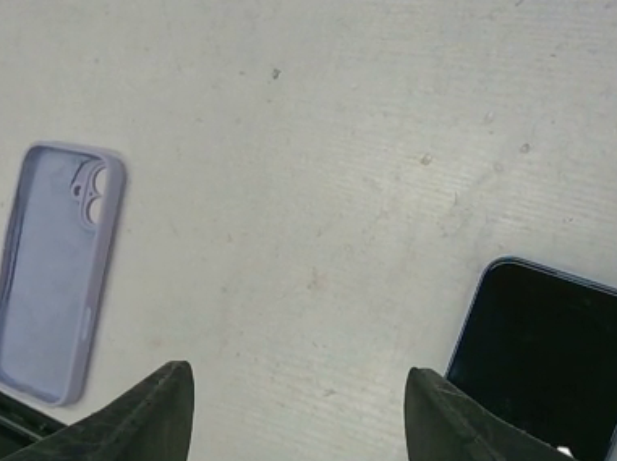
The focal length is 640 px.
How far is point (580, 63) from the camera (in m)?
0.262
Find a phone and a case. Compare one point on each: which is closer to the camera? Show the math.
Phone: at (553, 348), depth ~ 25.5 cm
Case: at (72, 186), depth ~ 37.8 cm
Comparison: 25.5 < 37.8
Closer to the camera: phone
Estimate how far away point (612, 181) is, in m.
0.256
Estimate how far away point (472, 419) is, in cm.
10.7
